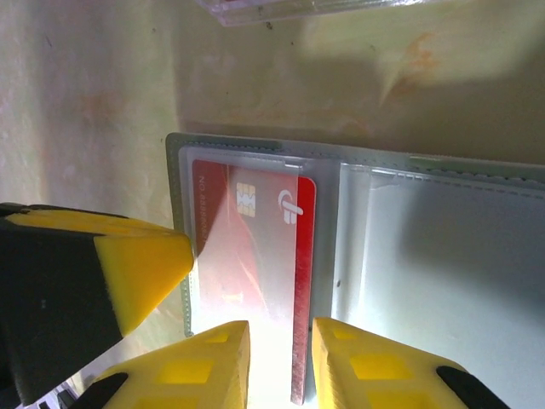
real distance the thin red rectangular credit card near <255, 247> to the point at <399, 365> ... 6 centimeters
the thin red rectangular credit card near <255, 247> camera range ... 12 centimeters
the point at <260, 79> ↔ the point at <507, 369> distance ... 11 centimeters
